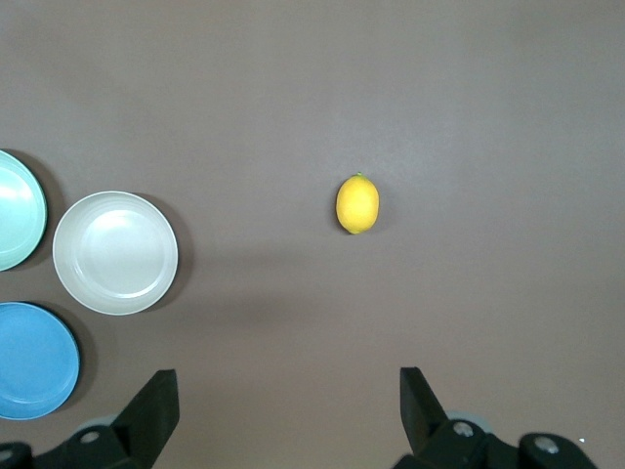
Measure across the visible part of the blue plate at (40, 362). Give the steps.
Physical size ≈ 18.7 cm
Opposite edges: (39, 307), (39, 416)
Apparent size = 416 − 307 = 109 px
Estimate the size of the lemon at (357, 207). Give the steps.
Physical size ≈ 9.0 cm
Opposite edges: (357, 173), (357, 233)
Apparent size = 233 − 173 = 60 px
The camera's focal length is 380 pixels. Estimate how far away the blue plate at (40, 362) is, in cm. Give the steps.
Distance = focal length × physical size ÷ apparent size = 380 × 18.7 ÷ 109 = 65.2 cm
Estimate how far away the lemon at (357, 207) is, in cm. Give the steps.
Distance = focal length × physical size ÷ apparent size = 380 × 9.0 ÷ 60 = 57.0 cm
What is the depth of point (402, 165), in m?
0.610
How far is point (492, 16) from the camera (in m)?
0.588
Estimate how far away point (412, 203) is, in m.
0.615
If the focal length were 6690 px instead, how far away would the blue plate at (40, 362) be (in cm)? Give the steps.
Distance = focal length × physical size ÷ apparent size = 6690 × 18.7 ÷ 109 = 1147.7 cm
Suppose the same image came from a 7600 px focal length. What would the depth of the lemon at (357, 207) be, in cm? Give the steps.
Distance = focal length × physical size ÷ apparent size = 7600 × 9.0 ÷ 60 = 1140.0 cm
